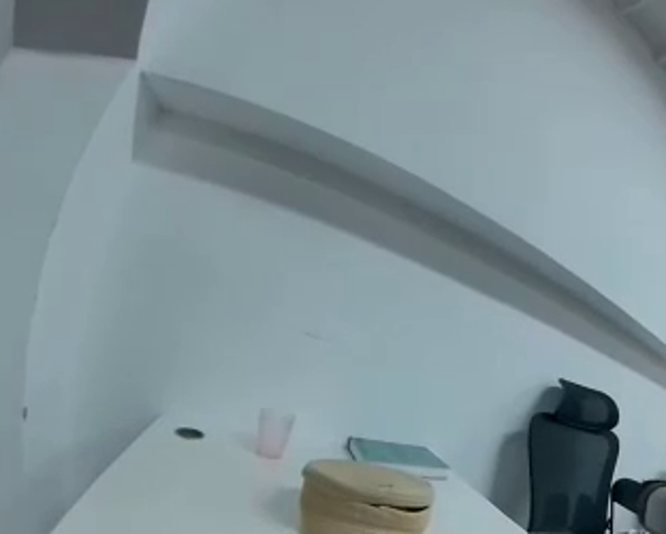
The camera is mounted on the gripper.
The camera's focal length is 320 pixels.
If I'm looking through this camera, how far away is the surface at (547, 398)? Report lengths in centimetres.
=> 96.8 centimetres.
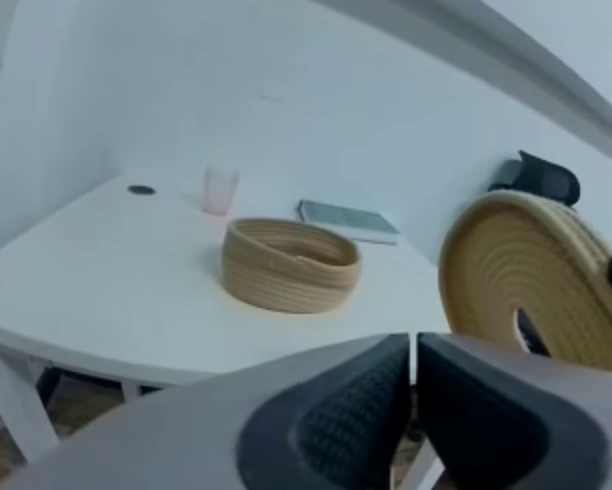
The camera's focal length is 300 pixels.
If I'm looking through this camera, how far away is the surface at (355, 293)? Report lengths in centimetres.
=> 54.0 centimetres.
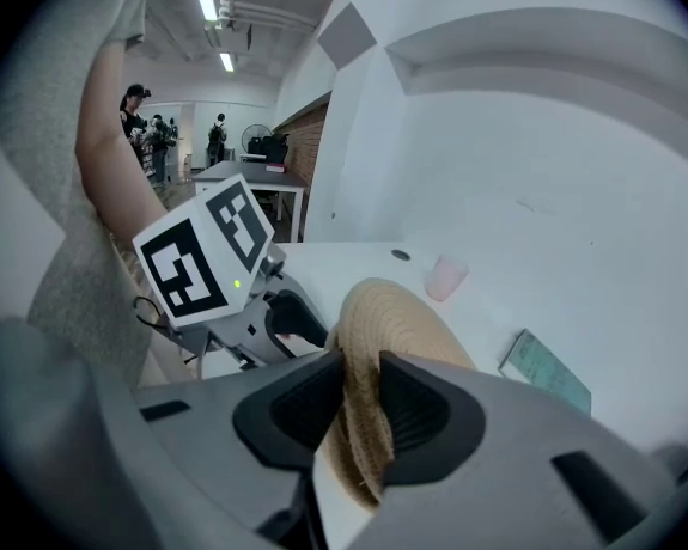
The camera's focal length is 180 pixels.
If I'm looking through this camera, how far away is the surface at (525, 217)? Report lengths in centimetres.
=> 29.0 centimetres.
